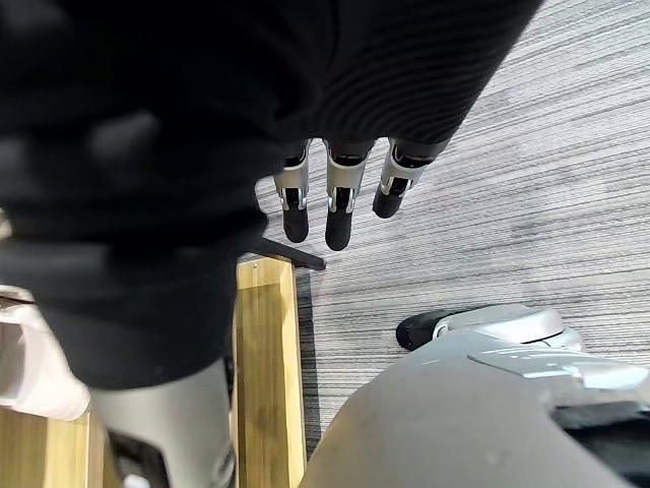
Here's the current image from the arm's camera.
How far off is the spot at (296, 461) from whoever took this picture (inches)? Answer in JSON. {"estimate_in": 20.7}
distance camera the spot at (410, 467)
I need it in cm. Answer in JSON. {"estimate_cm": 7.4}
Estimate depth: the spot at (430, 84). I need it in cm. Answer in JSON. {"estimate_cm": 6.2}
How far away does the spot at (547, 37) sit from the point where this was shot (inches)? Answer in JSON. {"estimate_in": 20.2}
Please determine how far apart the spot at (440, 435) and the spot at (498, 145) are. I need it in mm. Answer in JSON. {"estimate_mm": 578}
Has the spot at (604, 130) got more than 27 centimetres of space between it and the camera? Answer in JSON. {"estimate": true}
